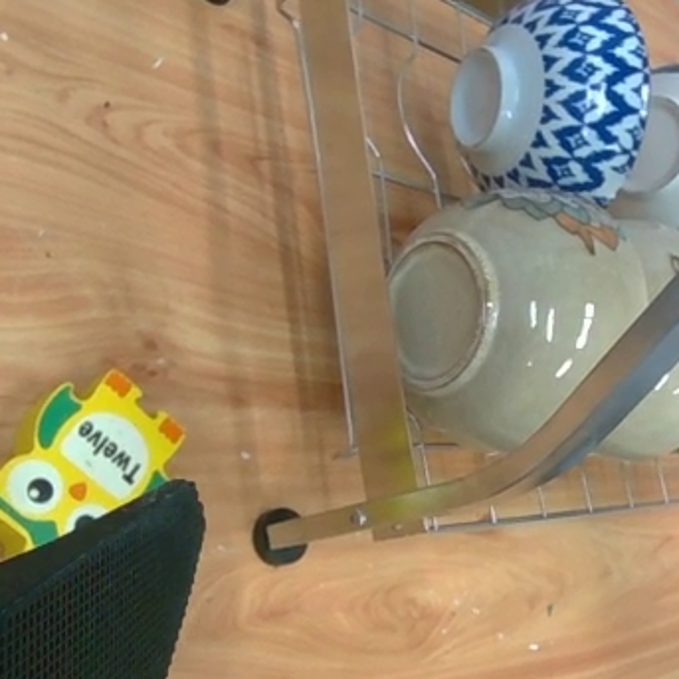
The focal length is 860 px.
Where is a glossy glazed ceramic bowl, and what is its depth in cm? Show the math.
Location: (551, 82)
Edges: (455, 78), (645, 103)
Size in pixels = √((645 − 455)² + (103 − 78)²) = 192 px
Physical size ≈ 9.1 cm
Depth = focal length × physical size / size in pixels = 860 × 9.1 / 192 = 40.8 cm
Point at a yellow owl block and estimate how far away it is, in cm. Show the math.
Location: (96, 448)
Edges: (4, 548), (137, 404)
Size in pixels = √((137 − 4)² + (548 − 404)²) = 196 px
Physical size ≈ 6.3 cm
Depth = focal length × physical size / size in pixels = 860 × 6.3 / 196 = 27.6 cm
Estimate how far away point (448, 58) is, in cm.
52.4
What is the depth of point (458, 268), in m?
0.31
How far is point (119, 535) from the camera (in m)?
0.11
